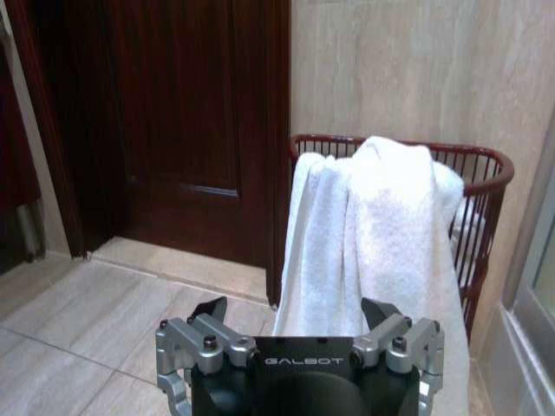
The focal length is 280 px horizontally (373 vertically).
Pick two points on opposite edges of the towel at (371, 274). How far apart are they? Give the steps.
Real span ≈ 24.6 cm
Opposite edges: (282, 271), (455, 277)
Apparent span = √((455 - 282)² + (277 - 271)²) = 173 px
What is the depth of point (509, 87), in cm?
50.0
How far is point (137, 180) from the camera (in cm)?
95.3
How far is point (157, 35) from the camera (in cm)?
78.0
